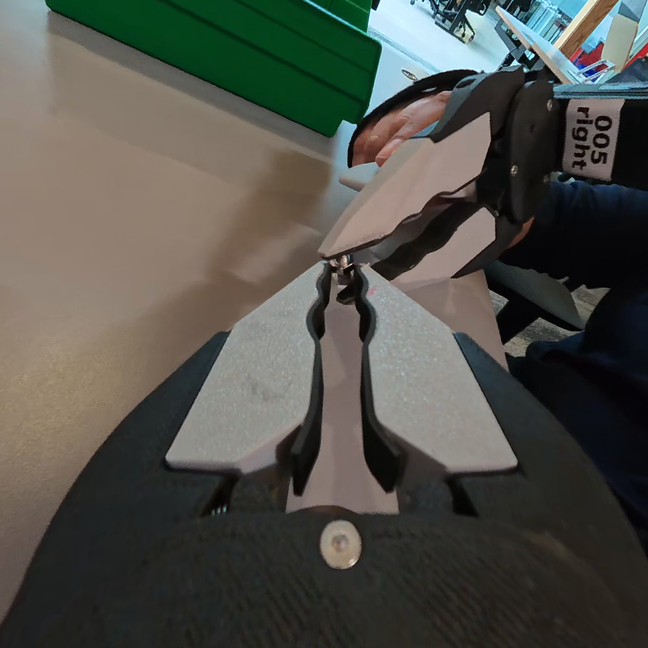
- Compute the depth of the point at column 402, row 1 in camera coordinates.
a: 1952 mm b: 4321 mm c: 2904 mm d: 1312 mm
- b
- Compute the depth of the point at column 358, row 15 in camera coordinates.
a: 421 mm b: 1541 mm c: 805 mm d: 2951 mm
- a
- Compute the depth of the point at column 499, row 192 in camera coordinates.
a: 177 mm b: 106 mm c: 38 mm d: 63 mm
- a
